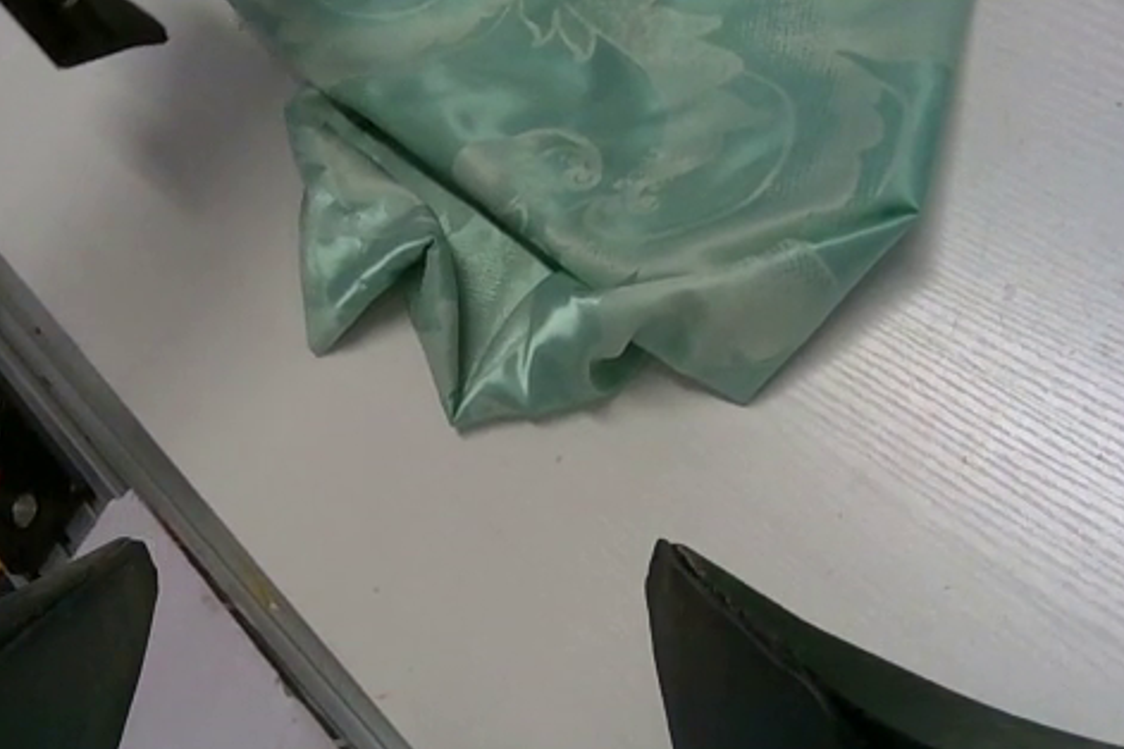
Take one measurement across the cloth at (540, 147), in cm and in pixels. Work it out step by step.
Actual span ≈ 28.0 cm
Endpoints: (294, 147), (934, 147)
Span in the image = 934 − 294 = 640 px
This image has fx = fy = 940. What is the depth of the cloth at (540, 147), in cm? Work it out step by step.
Distance = focal length × actual span ÷ span in the image = 940 × 28.0 ÷ 640 = 41.1 cm
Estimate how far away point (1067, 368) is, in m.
0.303
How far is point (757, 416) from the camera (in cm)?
35.0
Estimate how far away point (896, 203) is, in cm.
31.3
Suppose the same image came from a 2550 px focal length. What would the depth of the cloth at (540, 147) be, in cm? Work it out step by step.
Distance = focal length × actual span ÷ span in the image = 2550 × 28.0 ÷ 640 = 111.6 cm
